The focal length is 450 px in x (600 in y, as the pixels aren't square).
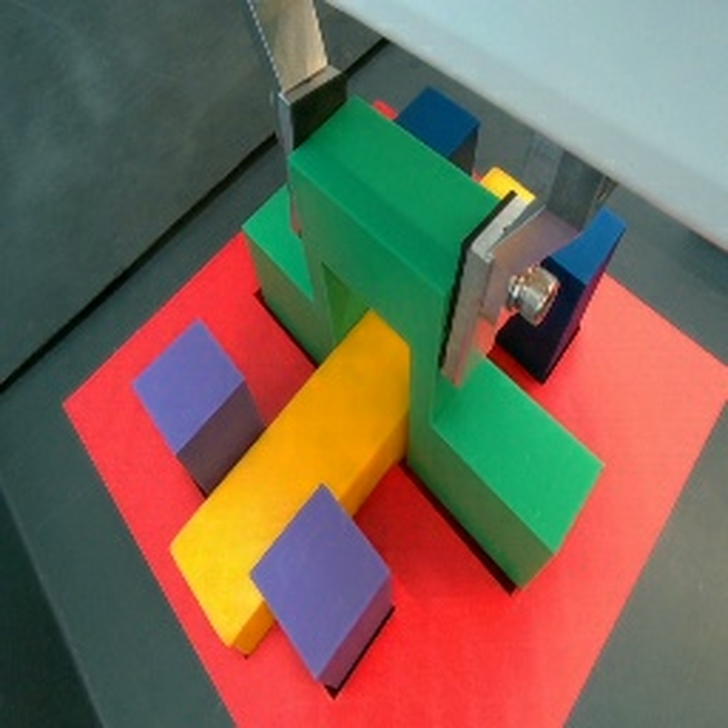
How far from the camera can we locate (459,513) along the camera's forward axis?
0.629 ft

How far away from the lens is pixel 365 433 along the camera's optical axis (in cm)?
17.3

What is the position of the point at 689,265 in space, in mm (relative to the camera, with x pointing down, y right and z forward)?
(-50, 220, 290)

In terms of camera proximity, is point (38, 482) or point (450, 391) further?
point (38, 482)

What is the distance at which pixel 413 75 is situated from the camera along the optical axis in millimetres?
385

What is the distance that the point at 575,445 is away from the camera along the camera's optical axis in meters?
0.158

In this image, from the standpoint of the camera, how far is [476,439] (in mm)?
162

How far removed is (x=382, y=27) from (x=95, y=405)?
202 millimetres

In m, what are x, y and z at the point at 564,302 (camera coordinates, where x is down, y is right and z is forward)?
(-0.019, 0.080, 0.171)

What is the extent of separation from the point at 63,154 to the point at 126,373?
147 mm

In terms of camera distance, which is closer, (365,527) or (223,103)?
(365,527)

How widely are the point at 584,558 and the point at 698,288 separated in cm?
19.3

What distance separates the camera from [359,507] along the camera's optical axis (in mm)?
191

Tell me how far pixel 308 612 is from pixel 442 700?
0.230 feet

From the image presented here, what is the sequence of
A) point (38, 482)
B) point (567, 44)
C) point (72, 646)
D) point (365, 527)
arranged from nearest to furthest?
point (567, 44)
point (365, 527)
point (72, 646)
point (38, 482)

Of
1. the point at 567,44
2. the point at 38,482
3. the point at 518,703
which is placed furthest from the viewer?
the point at 38,482

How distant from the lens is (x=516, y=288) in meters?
0.112

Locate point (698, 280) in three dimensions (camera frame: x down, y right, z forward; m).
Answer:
(-0.042, 0.222, 0.286)

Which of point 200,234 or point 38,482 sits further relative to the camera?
point 200,234

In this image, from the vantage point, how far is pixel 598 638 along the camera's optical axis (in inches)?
6.51

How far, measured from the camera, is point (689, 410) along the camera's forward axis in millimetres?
196

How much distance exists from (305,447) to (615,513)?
0.129 meters
